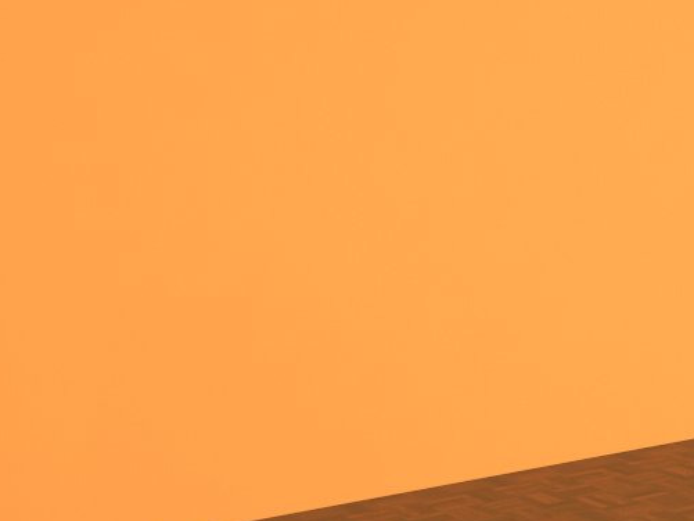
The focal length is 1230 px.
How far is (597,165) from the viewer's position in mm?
3467

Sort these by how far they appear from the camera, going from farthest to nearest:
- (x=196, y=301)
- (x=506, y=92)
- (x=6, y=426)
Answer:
1. (x=506, y=92)
2. (x=196, y=301)
3. (x=6, y=426)

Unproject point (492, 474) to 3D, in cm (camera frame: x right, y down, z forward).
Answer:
(39, 58, 336)

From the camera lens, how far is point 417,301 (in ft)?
10.6

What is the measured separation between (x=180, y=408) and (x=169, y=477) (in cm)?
17

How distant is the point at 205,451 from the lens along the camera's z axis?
9.87 feet

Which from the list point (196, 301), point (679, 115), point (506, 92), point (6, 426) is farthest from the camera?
point (679, 115)

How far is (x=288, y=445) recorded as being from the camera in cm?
310

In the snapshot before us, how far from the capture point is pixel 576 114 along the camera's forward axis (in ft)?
11.3

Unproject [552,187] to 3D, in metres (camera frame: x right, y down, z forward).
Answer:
(0.55, -0.19, 3.41)

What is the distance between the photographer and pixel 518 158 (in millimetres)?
3361

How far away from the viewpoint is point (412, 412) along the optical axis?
3.25m

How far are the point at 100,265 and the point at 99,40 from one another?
0.53 m

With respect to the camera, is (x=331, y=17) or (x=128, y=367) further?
(x=331, y=17)

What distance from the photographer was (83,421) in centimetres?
288

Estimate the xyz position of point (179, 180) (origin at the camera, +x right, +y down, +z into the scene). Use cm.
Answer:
(-41, -19, 296)

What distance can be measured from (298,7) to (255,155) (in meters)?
0.38

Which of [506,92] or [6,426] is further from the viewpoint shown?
[506,92]

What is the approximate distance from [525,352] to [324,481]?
671 mm

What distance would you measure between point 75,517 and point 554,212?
152 cm

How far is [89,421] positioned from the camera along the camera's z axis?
2.88 meters

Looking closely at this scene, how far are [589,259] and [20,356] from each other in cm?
159

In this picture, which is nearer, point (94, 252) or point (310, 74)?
point (94, 252)
